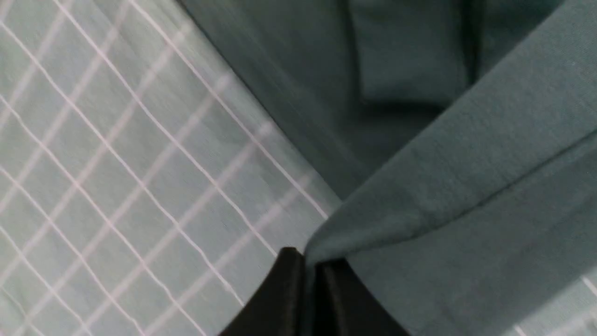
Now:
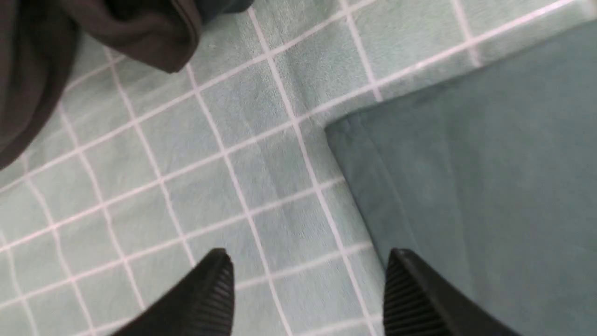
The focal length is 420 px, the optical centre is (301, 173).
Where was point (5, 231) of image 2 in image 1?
out of view
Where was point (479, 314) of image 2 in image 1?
on the gripper
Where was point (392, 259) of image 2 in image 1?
on the gripper
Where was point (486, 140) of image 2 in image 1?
out of view
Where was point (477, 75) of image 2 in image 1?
out of view
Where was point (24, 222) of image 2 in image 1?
out of view
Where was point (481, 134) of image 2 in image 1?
out of view
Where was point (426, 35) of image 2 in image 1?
out of view
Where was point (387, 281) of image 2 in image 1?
on the gripper
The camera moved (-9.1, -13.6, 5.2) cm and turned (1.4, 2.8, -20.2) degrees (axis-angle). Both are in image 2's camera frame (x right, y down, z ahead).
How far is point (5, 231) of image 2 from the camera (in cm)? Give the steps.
In image 1: out of view, so can't triangulate
Depth ≈ 31.4 cm
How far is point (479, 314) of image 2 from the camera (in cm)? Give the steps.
In image 1: it moves with the camera, so can't triangulate
Depth ≈ 8.2 cm
